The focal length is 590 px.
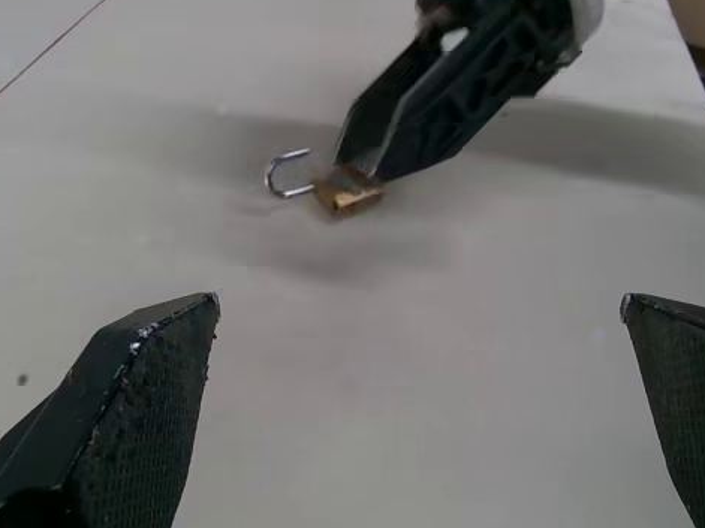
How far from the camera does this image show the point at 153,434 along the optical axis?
0.241 ft

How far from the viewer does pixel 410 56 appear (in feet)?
0.74

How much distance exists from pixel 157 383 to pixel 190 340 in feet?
0.05

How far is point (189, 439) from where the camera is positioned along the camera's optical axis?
8.6 centimetres

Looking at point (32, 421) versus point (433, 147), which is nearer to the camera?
point (32, 421)

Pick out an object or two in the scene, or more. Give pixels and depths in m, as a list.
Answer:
- brass padlock [346,192]: 0.249 m

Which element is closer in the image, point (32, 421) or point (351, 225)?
point (32, 421)

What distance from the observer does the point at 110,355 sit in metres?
0.07

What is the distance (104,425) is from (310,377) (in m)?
0.13

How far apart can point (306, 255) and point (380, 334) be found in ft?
0.15

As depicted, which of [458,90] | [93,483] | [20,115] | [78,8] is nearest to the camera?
[93,483]

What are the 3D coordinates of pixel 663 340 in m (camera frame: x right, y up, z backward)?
(0.048, -0.012, -0.089)

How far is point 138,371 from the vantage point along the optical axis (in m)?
0.07

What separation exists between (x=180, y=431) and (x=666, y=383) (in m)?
0.07

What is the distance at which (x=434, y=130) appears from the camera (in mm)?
204

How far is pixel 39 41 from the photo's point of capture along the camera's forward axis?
0.31 metres

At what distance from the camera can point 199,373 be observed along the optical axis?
93 mm

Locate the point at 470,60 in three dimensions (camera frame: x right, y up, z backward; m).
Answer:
(0.038, 0.066, -0.189)
